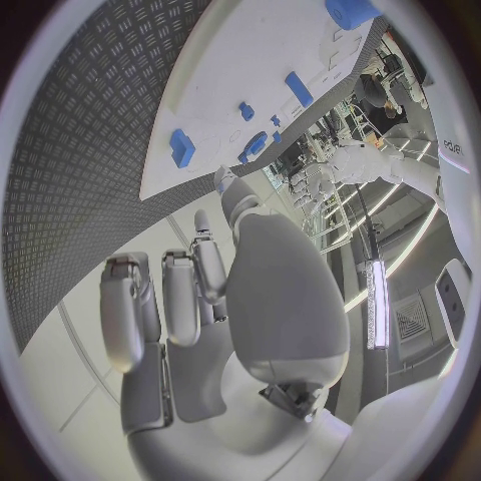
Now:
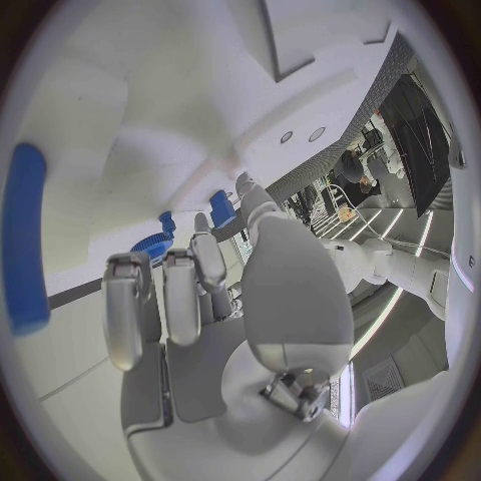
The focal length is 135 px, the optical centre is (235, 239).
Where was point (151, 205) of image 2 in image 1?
[274, 109]
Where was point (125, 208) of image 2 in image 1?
[269, 107]
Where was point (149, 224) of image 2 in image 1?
[264, 122]
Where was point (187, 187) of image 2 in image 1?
[287, 102]
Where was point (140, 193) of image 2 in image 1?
[277, 101]
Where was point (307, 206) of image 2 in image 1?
[333, 128]
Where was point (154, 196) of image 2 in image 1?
[277, 104]
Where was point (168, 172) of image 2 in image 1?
[287, 94]
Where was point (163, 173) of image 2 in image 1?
[286, 94]
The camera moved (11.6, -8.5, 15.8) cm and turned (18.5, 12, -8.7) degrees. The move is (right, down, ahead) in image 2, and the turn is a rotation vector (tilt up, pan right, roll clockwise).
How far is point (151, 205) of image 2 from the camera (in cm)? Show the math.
In image 1: (274, 109)
Lens distortion: too large to triangulate
Depth: about 10.0 cm
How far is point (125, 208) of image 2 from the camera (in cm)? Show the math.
In image 1: (269, 107)
Lens distortion: too large to triangulate
Depth: about 8.0 cm
